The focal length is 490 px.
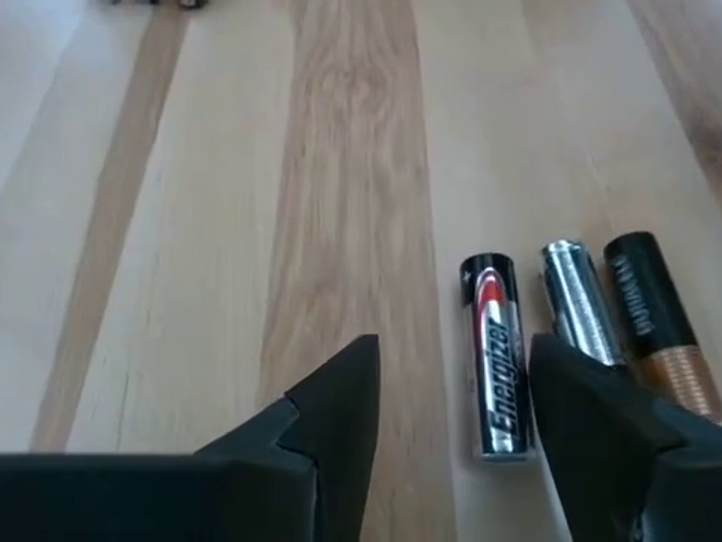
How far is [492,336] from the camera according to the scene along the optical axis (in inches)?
4.43

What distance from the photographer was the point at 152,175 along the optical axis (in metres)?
0.16

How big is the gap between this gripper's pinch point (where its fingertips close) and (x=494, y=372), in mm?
11

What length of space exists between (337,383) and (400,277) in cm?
6.0

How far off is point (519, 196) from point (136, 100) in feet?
0.45

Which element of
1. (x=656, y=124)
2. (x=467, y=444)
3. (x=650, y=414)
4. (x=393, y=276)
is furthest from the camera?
(x=656, y=124)

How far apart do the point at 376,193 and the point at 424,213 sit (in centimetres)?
1.6

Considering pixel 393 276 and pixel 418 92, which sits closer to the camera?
pixel 393 276

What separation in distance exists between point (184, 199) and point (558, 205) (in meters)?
0.11

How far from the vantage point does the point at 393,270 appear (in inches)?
5.39

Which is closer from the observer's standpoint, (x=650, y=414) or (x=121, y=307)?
(x=650, y=414)

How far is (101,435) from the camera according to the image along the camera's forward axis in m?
0.12

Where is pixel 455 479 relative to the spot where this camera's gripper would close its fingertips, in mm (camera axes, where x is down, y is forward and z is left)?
(28, 1, -1)

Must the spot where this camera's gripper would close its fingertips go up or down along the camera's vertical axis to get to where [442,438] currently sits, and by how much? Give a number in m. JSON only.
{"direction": "down", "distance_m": 0.020}

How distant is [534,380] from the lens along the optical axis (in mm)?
98

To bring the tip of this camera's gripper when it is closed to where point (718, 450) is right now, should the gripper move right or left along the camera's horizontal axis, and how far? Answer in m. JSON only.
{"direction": "right", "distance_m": 0.023}

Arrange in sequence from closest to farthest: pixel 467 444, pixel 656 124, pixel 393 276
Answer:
pixel 467 444
pixel 393 276
pixel 656 124

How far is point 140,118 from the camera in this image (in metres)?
0.17

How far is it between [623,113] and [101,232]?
172 millimetres

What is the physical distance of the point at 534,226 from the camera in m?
0.14

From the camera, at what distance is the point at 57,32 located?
203 millimetres

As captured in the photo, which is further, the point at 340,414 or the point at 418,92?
the point at 418,92

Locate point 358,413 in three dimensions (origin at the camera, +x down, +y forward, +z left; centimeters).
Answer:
(2.4, 8.3, 0.0)

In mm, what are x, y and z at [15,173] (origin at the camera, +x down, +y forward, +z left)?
(-31, 167, 110)

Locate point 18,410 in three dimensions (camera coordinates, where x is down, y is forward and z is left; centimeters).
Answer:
(3.4, 12.7, 8.3)

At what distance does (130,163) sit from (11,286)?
0.05 meters

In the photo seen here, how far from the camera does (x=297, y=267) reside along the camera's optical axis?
0.459ft
